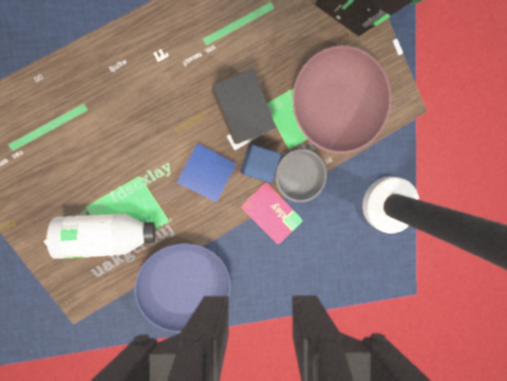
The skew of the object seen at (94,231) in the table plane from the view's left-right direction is 1 deg.
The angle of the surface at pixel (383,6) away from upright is 0 deg.
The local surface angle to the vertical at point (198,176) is 90 deg.
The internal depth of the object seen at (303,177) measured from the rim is 2.3 centimeters.
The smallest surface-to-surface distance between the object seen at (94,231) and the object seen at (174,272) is 1.3 centimeters.
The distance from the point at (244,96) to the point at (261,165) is 9.5 centimeters.
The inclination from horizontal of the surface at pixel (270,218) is 0 deg.
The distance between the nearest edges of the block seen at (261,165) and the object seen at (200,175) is 0.9 centimeters.
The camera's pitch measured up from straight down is 12 deg.
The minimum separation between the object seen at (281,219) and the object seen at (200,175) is 3.8 centimeters.
